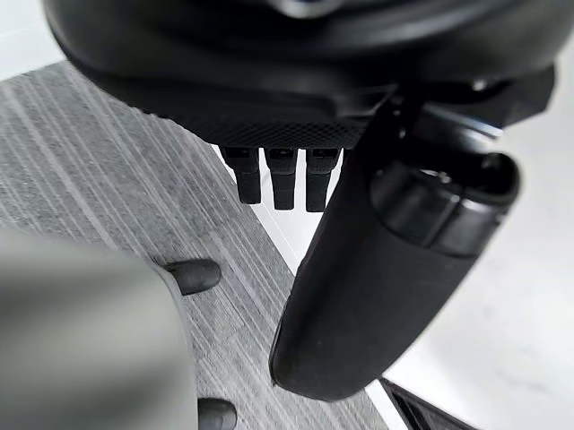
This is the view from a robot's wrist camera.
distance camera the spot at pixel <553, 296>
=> 16.4 cm.
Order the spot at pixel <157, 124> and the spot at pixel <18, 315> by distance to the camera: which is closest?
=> The spot at pixel <18, 315>.
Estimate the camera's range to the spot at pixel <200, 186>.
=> 58.2 cm.
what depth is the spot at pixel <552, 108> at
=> 11.8 cm.
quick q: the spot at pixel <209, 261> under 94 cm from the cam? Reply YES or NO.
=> YES.
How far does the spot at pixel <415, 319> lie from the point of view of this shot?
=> 5.5 cm.
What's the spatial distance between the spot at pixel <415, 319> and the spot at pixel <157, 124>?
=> 65.2 cm.
